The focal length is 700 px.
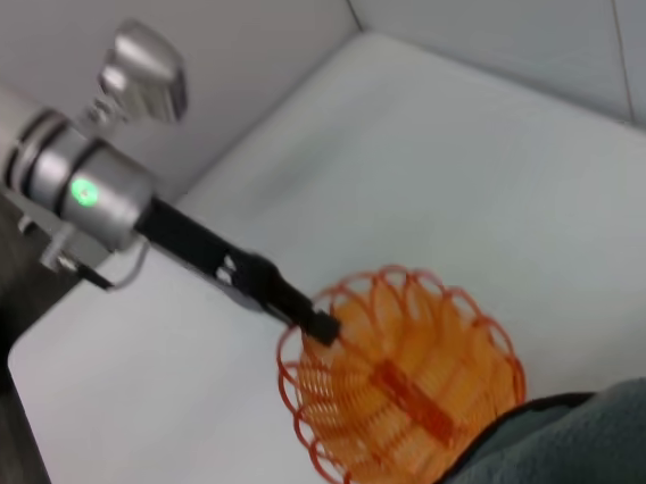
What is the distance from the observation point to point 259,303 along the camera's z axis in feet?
1.244

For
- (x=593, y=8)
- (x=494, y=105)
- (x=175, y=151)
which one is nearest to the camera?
(x=593, y=8)

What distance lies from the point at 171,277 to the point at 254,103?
0.221m

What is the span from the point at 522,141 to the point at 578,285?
13.1 centimetres

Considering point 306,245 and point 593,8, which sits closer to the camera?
point 593,8

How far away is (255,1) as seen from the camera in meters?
0.674

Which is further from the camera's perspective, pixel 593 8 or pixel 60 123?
pixel 593 8

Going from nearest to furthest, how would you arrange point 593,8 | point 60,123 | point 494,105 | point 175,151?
point 60,123
point 593,8
point 494,105
point 175,151

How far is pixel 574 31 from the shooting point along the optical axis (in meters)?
0.506

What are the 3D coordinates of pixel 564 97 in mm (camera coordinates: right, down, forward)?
(194, -117, 575)

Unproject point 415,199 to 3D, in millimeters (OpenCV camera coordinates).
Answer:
(74, -34, 565)

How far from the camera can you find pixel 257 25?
69.0 cm

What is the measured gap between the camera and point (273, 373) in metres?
0.542

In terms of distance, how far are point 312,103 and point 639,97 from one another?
0.918ft

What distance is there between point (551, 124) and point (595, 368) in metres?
0.196

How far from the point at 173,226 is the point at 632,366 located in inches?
11.55

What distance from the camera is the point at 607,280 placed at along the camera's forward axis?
1.553 feet

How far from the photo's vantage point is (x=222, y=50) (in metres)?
0.685

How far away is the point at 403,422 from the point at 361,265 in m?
0.154

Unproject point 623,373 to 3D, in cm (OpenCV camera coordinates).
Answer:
(18.7, 8.2, 44.5)

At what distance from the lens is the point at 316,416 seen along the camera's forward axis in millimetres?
439

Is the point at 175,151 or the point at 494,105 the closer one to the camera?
the point at 494,105

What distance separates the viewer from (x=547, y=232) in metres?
0.504
